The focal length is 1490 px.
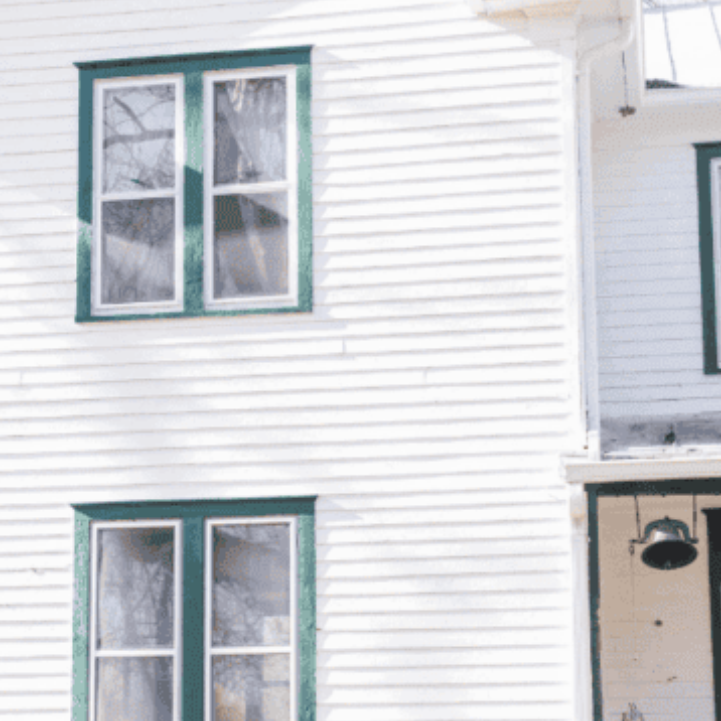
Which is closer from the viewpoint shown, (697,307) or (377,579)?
(377,579)

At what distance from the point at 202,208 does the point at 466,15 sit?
6.88ft

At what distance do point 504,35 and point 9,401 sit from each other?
3.95 meters

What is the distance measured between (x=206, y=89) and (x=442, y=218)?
71.4 inches

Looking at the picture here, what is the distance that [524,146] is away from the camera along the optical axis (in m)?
9.49

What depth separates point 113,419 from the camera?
9.48 m

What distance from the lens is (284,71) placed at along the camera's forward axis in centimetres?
983

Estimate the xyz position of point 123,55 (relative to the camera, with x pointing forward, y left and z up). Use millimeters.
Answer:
(9970, 1567, 2017)

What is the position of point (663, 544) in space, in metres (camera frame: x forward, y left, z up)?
(9.32, -1.90, -1.16)

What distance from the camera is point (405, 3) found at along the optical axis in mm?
9771

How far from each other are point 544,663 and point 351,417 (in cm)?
191

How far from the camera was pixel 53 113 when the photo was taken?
9.94m

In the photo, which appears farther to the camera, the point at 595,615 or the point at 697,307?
the point at 697,307

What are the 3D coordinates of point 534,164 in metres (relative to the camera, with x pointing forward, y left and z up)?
(9.45, -1.09, 1.23)

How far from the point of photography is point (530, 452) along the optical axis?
9092mm

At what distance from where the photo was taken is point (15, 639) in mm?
9246

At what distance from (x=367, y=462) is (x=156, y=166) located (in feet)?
8.07

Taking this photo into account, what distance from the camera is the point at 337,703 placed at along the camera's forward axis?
891 centimetres

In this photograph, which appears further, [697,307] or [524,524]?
[697,307]

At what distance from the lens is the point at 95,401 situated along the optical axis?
31.2 feet

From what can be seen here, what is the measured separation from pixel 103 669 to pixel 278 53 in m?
4.11
